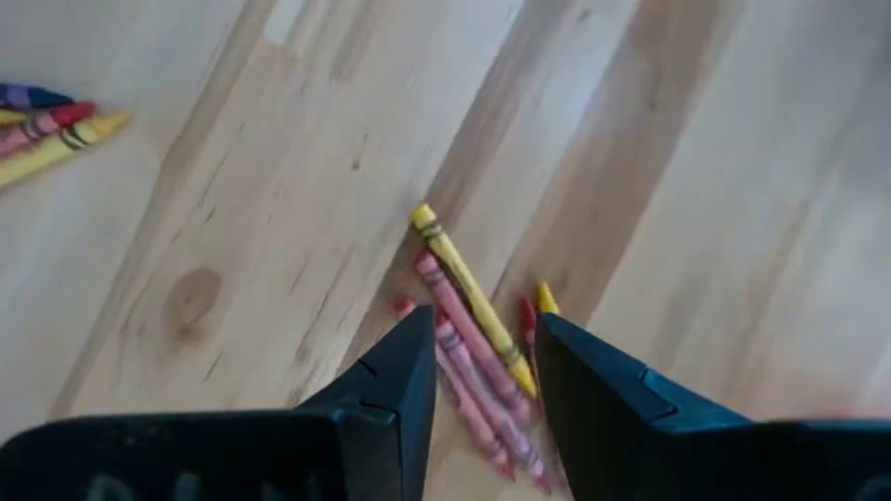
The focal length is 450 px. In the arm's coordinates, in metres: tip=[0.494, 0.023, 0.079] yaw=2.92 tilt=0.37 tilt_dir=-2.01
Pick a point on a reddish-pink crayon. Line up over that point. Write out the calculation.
Reddish-pink crayon: at (428, 269)
Spot straight below the gripper: (461, 296)
Offset right in the image ≈ -0.014 m
Offset up in the image ≈ 0.011 m
Image right, in the arm's axes = (cos(yaw), sin(yaw)) = (cos(2.92), sin(2.92)) = (-0.976, 0.220)
Image up, in the arm's axes = (-sin(yaw), cos(yaw)) = (-0.220, -0.976)
Move = offset right × image right + offset up × image up = -0.014 × (-0.976, 0.220) + 0.011 × (-0.220, -0.976) = (0.011, -0.014) m
Goal = tip + move = (0.494, 0.023) + (0.011, -0.014) = (0.505, 0.009) m
Distance to move = √(0.011² + (-0.014)²) = 0.018 m
Lined up to begin with (within 0.02 m)? 0.018 < 0.02, so yes
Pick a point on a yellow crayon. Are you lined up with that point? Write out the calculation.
Yellow crayon: at (425, 221)
Spot straight below the gripper: (461, 296)
Offset right in the image ≈ -0.015 m
Offset up in the image ≈ 0.030 m
Image right, in the arm's axes = (cos(yaw), sin(yaw)) = (cos(2.92), sin(2.92)) = (-0.976, 0.220)
Image up, in the arm's axes = (-sin(yaw), cos(yaw)) = (-0.220, -0.976)
Move = offset right × image right + offset up × image up = -0.015 × (-0.976, 0.220) + 0.030 × (-0.220, -0.976) = (0.008, -0.033) m
Goal = tip + move = (0.494, 0.023) + (0.008, -0.033) = (0.502, -0.010) m
Distance to move = √(0.008² + (-0.033)²) = 0.034 m
Lined up (within 0.02 m)? 0.034 ≥ 0.02, so no
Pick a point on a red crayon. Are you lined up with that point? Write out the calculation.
Red crayon: at (57, 118)
Spot straight below the gripper: (461, 296)
Offset right in the image ≈ -0.155 m
Offset up in the image ≈ 0.069 m
Image right, in the arm's axes = (cos(yaw), sin(yaw)) = (cos(2.92), sin(2.92)) = (-0.976, 0.220)
Image up, in the arm's axes = (-sin(yaw), cos(yaw)) = (-0.220, -0.976)
Move = offset right × image right + offset up × image up = -0.155 × (-0.976, 0.220) + 0.069 × (-0.220, -0.976) = (0.136, -0.101) m
Goal = tip + move = (0.494, 0.023) + (0.136, -0.101) = (0.630, -0.078) m
Distance to move = √(0.136² + (-0.101)²) = 0.169 m
Lined up (within 0.02 m)? 0.169 ≥ 0.02, so no
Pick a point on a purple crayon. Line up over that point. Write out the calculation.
Purple crayon: at (22, 98)
Spot straight below the gripper: (461, 296)
Offset right in the image ≈ -0.166 m
Offset up in the image ≈ 0.075 m
Image right, in the arm's axes = (cos(yaw), sin(yaw)) = (cos(2.92), sin(2.92)) = (-0.976, 0.220)
Image up, in the arm's axes = (-sin(yaw), cos(yaw)) = (-0.220, -0.976)
Move = offset right × image right + offset up × image up = -0.166 × (-0.976, 0.220) + 0.075 × (-0.220, -0.976) = (0.146, -0.110) m
Goal = tip + move = (0.494, 0.023) + (0.146, -0.110) = (0.640, -0.087) m
Distance to move = √(0.146² + (-0.110)²) = 0.183 m
Lined up to begin with (within 0.02 m)? 0.183 ≥ 0.02, so no
